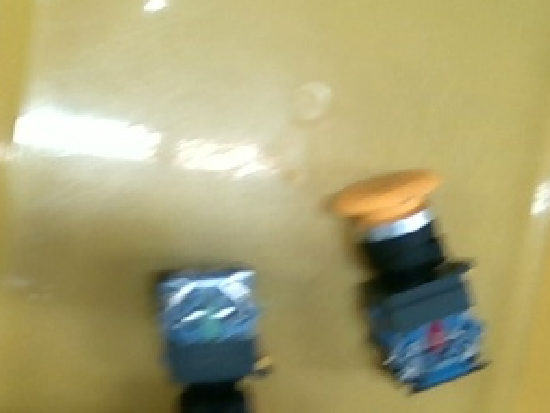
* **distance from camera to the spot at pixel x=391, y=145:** 0.296 m
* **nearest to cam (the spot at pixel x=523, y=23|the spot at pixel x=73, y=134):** the spot at pixel x=73, y=134
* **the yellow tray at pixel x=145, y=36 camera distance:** 0.272 m
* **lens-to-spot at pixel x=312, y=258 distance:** 0.290 m
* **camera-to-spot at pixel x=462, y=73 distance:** 0.301 m
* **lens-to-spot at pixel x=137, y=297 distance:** 0.274 m
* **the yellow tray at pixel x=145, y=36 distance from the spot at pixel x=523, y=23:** 0.152 m
